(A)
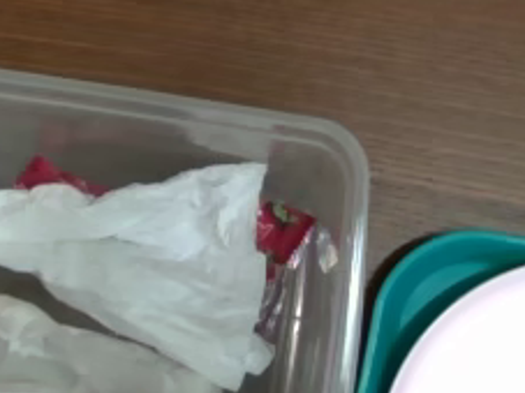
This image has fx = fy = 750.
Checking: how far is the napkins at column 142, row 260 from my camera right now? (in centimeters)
31.5
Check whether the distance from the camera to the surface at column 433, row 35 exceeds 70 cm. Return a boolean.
False
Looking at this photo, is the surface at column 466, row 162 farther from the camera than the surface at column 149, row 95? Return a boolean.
True
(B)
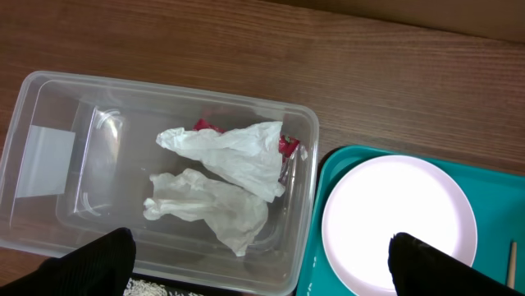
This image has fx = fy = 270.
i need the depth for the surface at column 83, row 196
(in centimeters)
37.0
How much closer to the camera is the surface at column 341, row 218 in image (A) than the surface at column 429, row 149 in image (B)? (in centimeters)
8.5
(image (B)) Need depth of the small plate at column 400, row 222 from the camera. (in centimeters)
34.2
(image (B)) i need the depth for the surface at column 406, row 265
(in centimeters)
8.5
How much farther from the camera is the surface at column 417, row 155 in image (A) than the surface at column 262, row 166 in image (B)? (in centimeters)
5.6
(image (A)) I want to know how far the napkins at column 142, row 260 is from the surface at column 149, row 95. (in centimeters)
7.2
